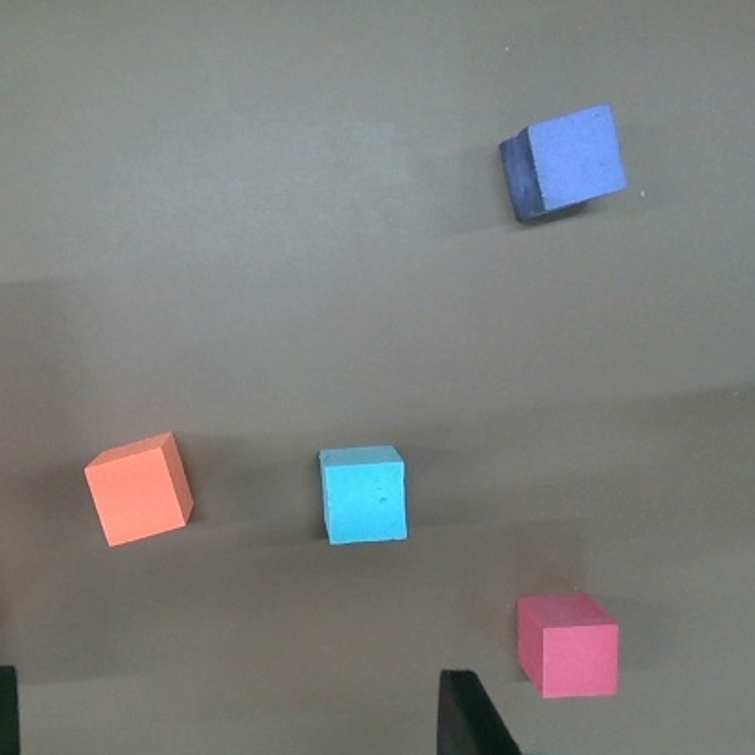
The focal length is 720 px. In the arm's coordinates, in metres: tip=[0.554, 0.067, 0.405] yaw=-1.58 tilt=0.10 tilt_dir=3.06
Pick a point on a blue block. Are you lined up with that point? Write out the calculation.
Blue block: pixel (363, 477)
Where the gripper would land: (267, 399)
Offset right in the picture ≈ 0.069 m
Offset up in the picture ≈ -0.048 m
Picture right, in the arm's axes = (cos(yaw), sin(yaw)) = (cos(-1.58), sin(-1.58)) = (-0.009, -1.000)
Picture up, in the arm's axes = (-sin(yaw), cos(yaw)) = (1.000, -0.009)
Move = offset right * picture right + offset up * picture up = 0.069 * (-0.009, -1.000) + (-0.048) * (1.000, -0.009) = (-0.049, -0.069) m
New position = tip + move = (0.554, 0.067) + (-0.049, -0.069) = (0.505, -0.002) m
Distance to move = sqrt((-0.049)^2 + (-0.069)^2) = 0.085 m
Lined up (within 0.02 m)? 0.085 >= 0.02, so no
